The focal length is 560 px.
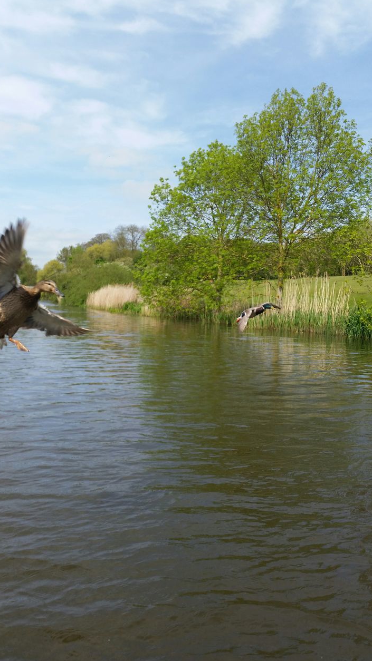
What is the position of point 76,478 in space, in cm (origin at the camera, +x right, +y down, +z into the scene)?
(-119, 161, 611)

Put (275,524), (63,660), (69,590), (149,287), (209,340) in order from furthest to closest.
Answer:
(149,287), (209,340), (275,524), (69,590), (63,660)

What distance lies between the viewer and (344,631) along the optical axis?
349 cm

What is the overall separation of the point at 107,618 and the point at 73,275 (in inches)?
2447

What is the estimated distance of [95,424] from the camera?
8652 mm

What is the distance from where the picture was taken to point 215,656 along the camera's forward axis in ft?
10.7

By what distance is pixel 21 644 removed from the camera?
3304 mm

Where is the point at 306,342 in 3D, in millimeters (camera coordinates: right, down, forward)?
(4901, 484, 22949)

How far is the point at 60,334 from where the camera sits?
821 cm

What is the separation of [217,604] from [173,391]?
319 inches

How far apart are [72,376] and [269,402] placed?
16.6ft

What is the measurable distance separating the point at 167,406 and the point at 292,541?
18.6ft

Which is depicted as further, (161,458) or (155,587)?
(161,458)

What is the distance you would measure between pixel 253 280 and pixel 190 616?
36.6m

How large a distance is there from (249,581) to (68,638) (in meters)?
1.34

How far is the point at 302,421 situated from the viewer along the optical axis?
922cm

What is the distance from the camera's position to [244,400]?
1096 centimetres

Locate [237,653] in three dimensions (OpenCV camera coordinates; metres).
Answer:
(0.30, 1.89, 3.27)

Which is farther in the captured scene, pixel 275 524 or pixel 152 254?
pixel 152 254

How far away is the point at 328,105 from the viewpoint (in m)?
34.3

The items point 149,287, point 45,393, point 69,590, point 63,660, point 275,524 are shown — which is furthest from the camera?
point 149,287

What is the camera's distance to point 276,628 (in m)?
3.51

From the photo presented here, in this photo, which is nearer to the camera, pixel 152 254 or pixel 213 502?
pixel 213 502
